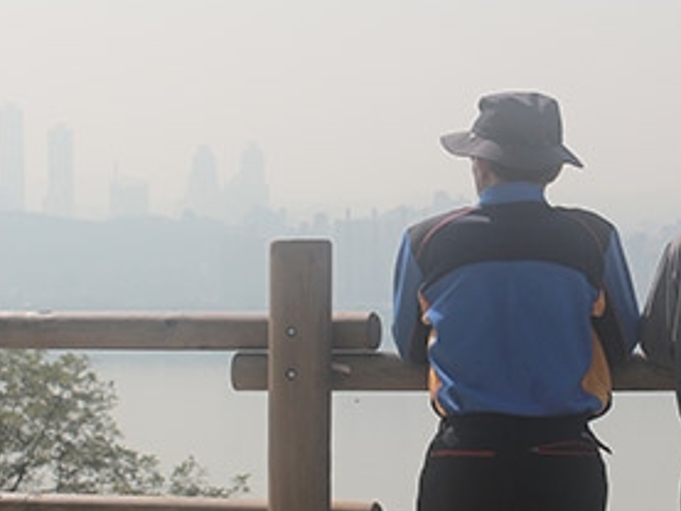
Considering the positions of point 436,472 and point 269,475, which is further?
point 269,475

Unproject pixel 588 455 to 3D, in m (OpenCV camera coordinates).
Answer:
(0.61, 0.49, 4.24)

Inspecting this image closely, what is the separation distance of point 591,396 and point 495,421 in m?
0.26

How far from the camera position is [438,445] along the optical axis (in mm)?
4262

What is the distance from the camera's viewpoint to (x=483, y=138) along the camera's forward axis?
171 inches

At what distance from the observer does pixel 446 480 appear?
424cm

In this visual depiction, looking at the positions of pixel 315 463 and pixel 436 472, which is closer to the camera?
pixel 436 472

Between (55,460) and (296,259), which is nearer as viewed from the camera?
(296,259)

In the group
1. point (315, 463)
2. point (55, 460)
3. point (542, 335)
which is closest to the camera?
point (542, 335)

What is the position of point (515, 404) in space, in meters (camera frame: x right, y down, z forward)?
(0.42, 0.36, 4.22)

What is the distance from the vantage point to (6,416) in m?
22.1

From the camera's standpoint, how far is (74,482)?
72.6ft

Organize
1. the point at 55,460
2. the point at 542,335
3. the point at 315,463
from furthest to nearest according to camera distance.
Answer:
the point at 55,460 > the point at 315,463 > the point at 542,335

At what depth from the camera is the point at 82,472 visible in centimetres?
2238

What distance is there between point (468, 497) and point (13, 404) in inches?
733

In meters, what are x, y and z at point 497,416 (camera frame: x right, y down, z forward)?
(0.38, 0.39, 4.22)

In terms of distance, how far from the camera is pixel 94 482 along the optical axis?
22.3 m

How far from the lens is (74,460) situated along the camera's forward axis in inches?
883

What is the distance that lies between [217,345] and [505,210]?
3.90 feet

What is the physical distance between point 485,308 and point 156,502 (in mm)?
1485

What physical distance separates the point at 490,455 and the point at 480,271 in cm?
45

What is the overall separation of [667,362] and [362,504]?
1062mm

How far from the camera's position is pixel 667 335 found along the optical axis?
440 cm
